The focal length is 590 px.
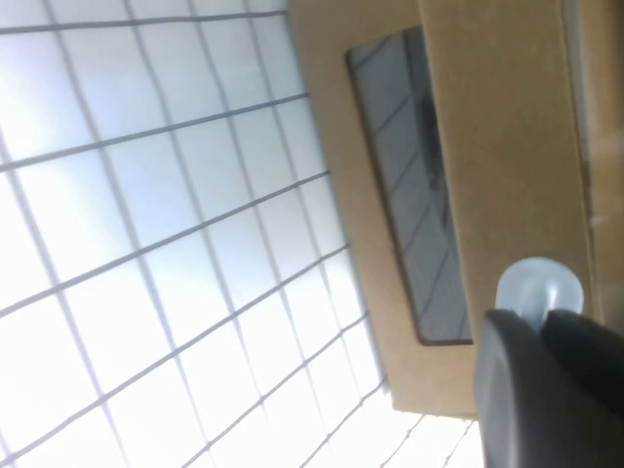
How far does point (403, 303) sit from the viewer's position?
365 millimetres

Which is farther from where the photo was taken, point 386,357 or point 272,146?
point 386,357

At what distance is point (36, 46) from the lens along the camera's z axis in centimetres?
23.4

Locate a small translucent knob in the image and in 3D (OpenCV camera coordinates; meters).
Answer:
[538, 291], at (0.046, 0.010, 0.116)

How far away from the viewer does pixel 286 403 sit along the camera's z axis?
1.070 ft

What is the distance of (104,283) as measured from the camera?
0.25 m

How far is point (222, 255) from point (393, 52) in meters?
0.14

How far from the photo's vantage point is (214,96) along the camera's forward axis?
12.01 inches

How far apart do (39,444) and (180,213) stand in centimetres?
11.5

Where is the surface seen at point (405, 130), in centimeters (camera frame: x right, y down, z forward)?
(5.7, -6.2, 33.2)

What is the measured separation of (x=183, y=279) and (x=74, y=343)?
6.0 cm

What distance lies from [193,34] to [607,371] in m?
0.26

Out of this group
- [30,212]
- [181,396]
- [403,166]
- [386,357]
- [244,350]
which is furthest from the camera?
[386,357]

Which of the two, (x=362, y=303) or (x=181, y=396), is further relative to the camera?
(x=362, y=303)

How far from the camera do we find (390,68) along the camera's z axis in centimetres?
32.6

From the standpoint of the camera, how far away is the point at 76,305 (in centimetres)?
23.6

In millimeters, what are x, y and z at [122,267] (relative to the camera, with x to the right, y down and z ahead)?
(-78, 12, 254)

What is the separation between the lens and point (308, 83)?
352 millimetres
